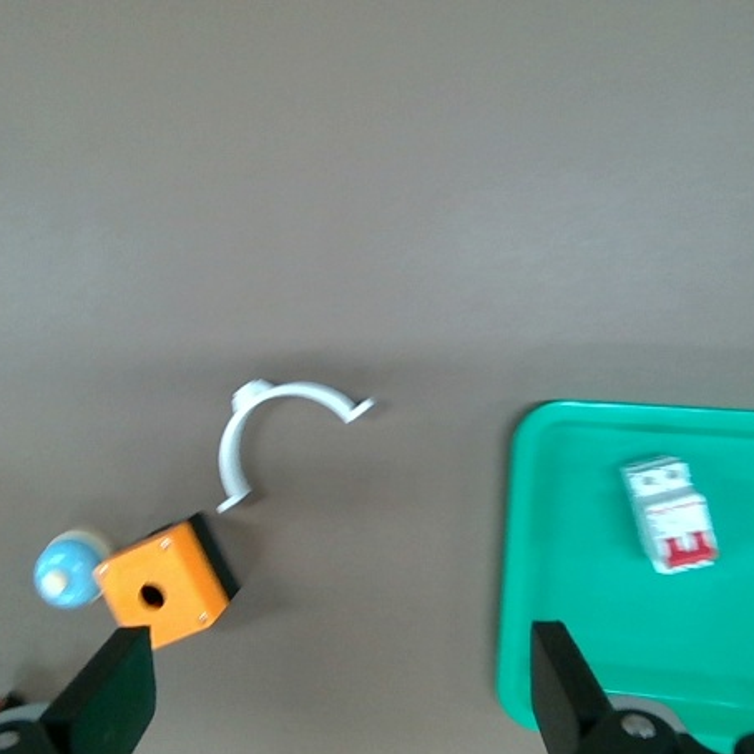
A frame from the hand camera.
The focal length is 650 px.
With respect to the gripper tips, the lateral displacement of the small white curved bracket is 3.4 inches left.
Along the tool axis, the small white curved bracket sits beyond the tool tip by 14.0 inches.
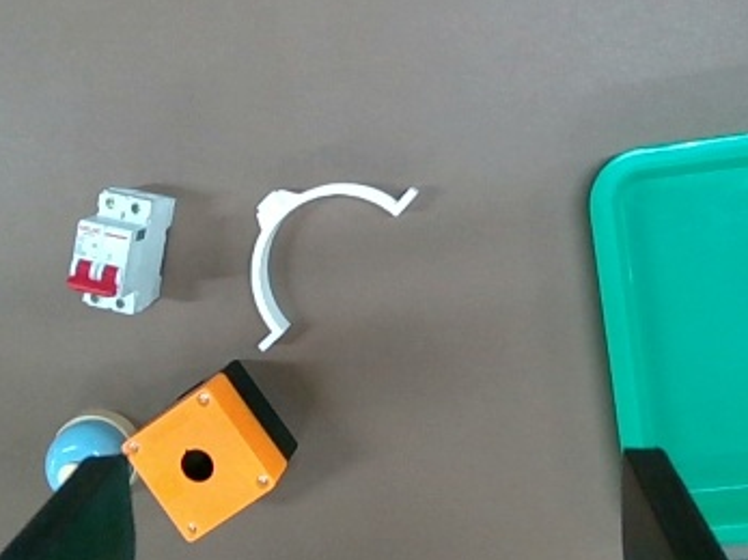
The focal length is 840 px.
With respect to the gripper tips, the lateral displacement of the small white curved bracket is 3.4 inches left.
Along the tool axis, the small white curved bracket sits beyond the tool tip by 15.9 inches.
